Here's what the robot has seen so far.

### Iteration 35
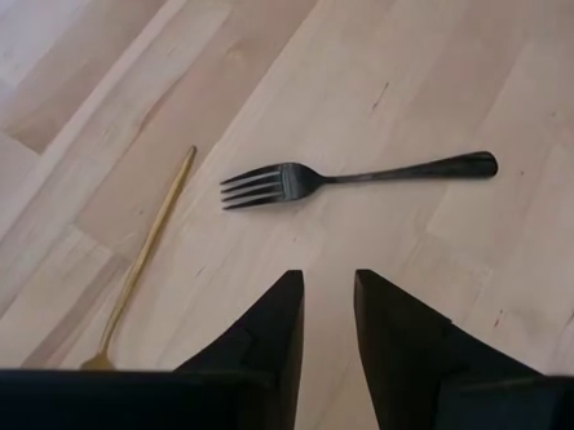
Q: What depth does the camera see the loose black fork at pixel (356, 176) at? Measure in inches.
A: 10.4
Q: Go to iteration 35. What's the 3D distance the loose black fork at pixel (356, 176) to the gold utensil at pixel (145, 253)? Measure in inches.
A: 5.5

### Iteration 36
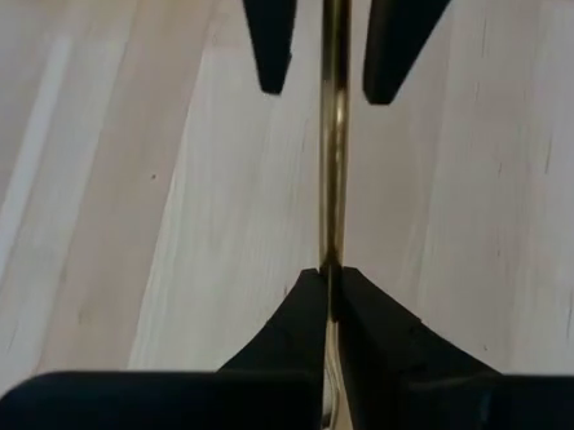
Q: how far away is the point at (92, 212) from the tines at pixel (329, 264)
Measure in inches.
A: 7.0
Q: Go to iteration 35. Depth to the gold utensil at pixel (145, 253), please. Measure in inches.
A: 10.0
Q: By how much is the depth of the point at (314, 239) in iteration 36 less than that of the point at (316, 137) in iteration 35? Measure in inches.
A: 2.0
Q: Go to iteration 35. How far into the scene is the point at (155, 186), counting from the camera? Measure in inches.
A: 10.5
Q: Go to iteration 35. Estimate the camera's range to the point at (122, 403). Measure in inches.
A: 1.4
